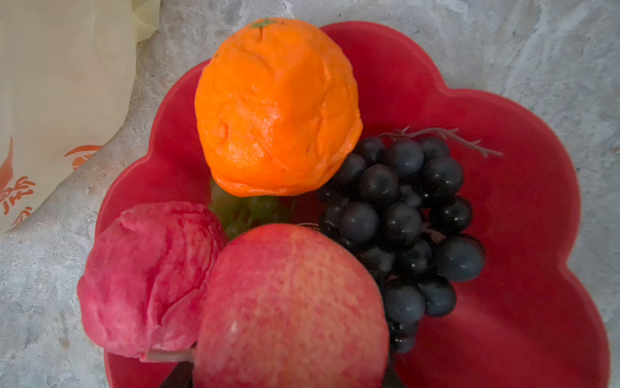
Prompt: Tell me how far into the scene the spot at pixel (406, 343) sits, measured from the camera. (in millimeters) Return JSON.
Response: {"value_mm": 140}

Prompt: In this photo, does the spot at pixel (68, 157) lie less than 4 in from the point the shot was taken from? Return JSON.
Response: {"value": false}

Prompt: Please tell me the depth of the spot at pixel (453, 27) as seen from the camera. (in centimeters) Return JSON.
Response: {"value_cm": 18.4}

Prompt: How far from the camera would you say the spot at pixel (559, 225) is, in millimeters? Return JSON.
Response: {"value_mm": 129}

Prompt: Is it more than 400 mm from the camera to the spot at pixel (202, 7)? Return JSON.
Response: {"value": false}

